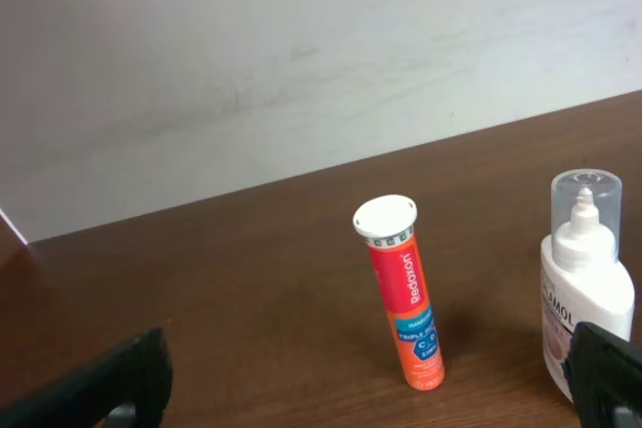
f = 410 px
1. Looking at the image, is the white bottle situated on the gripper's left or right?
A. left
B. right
B.
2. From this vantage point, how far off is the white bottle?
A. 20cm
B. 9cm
A.
